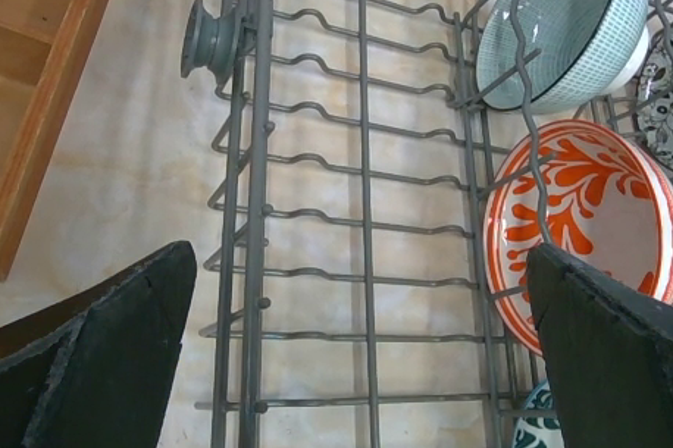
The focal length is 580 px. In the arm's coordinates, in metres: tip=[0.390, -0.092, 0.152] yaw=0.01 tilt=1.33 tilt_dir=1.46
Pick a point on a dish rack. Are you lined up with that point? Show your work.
Dish rack: pixel (218, 44)
Going straight down, the gripper lands at: (245, 338)
Offset right in the image ≈ -0.037 m
Offset up in the image ≈ 0.087 m
Image right, in the arm's axes = (cos(yaw), sin(yaw)) = (cos(0.01), sin(0.01)) = (1.000, 0.010)
Image up, in the arm's axes = (-sin(yaw), cos(yaw)) = (-0.010, 1.000)
Move = offset right × image right + offset up × image up = -0.037 × (1.000, 0.010) + 0.087 × (-0.010, 1.000) = (-0.038, 0.087) m
New position = tip + move = (0.390, -0.092) + (-0.038, 0.087) = (0.352, -0.005) m
Distance to move = √((-0.038)² + 0.087²) = 0.095 m
Lined up (within 0.02 m)? 0.095 ≥ 0.02, so no
